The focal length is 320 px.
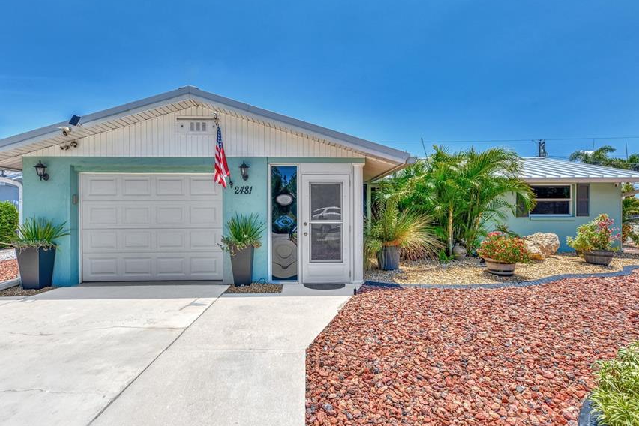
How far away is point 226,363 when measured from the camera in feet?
10.3

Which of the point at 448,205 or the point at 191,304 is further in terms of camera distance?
the point at 448,205

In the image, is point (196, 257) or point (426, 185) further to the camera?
point (426, 185)

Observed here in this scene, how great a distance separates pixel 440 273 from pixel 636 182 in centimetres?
914

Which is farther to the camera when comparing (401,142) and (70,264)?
(401,142)

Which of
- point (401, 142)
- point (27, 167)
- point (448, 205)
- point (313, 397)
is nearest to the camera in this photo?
point (313, 397)

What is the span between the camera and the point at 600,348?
329cm

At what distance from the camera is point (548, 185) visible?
11.2m

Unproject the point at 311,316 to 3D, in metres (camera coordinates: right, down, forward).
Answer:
(-0.12, 1.45, 4.47)

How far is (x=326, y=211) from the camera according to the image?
643 cm

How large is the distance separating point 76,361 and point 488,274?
7.30 meters

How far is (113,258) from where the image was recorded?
21.9ft

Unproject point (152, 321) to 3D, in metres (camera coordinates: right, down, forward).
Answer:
(-2.29, 1.48, 4.31)

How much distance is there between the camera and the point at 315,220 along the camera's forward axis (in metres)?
6.42

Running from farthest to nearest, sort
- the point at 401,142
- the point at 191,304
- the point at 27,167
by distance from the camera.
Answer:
the point at 401,142 → the point at 27,167 → the point at 191,304

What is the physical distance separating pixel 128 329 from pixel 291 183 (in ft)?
12.1

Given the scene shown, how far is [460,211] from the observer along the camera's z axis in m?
9.02

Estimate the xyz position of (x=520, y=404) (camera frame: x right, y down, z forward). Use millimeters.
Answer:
(1529, 1466, 2480)

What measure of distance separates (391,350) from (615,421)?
65.3 inches

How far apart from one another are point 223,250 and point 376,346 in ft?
13.3

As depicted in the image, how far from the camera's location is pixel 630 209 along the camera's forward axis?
14710 millimetres

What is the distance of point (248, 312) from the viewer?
4.69 metres

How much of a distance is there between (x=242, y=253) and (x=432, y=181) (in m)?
5.66
